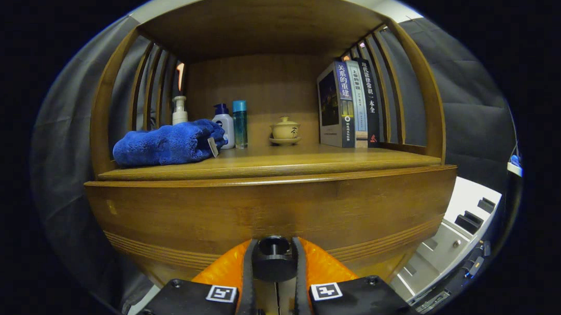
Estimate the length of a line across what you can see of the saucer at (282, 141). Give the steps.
True size: about 7.3 cm
Edges: (271, 141), (299, 140)
Size in pixels = sqrt((299 - 271)^2 + (141 - 140)^2) = 28 px
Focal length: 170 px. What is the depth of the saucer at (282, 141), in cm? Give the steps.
Distance = focal length * true size / size in pixels = 170 * 7.3 / 28 = 44.3 cm
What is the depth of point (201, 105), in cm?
46.6
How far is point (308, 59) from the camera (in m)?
0.44
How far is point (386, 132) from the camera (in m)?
0.31
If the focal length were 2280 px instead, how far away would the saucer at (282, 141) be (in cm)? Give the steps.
Distance = focal length * true size / size in pixels = 2280 * 7.3 / 28 = 594.4 cm
